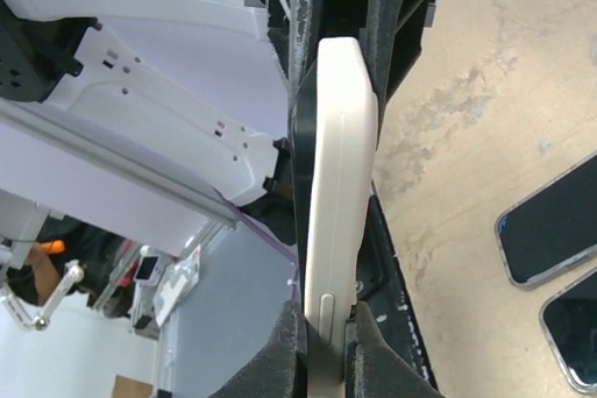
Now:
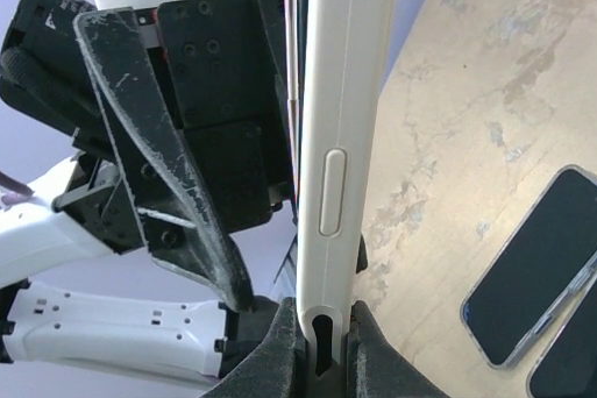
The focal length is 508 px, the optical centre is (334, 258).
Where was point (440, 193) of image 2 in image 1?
[511, 95]
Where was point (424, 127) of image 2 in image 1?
[515, 14]
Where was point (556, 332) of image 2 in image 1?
[588, 271]
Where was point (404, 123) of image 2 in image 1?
[493, 2]
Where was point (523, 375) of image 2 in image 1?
[540, 300]
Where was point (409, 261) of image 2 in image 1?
[455, 154]
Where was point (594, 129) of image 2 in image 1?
out of view
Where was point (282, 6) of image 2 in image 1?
out of view
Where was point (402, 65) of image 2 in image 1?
out of view
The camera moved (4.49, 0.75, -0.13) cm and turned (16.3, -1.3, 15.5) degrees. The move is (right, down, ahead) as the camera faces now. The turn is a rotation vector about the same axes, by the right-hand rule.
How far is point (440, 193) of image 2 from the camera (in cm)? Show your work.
Match in image 1: (511, 95)
Lens distortion: small
Corrected for the turn = (511, 95) rotated by (-16.3, 1.3, -15.5) degrees = (484, 203)
Shift in x = 484 - 440 = 44 px
Pixels from centre = 484 - 334 = 150 px
Depth = (focal length * move right - pixels from centre * move ahead) / shift = (508 * 4.49 - 150 * (-0.13)) / 44 = (2280.92 - (-19.5)) / 44 = 2300.42 / 44 = 52.3 cm
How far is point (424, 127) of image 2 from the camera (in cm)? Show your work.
Match in image 1: (515, 14)
Lens distortion: small
Corrected for the turn = (515, 14) rotated by (-16.3, 1.3, -15.5) degrees = (463, 136)
Shift in x = 463 - 424 = 39 px
Pixels from centre = 463 - 334 = 129 px
Depth = (focal length * move right - pixels from centre * move ahead) / shift = (508 * 4.49 - 129 * (-0.13)) / 39 = (2280.92 - (-16.77)) / 39 = 2297.69 / 39 = 58.9 cm
